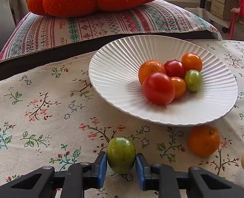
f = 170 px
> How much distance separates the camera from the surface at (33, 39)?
315 mm
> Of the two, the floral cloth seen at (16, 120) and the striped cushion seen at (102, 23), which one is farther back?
The striped cushion
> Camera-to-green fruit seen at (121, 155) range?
141 mm
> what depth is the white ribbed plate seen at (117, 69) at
256 mm
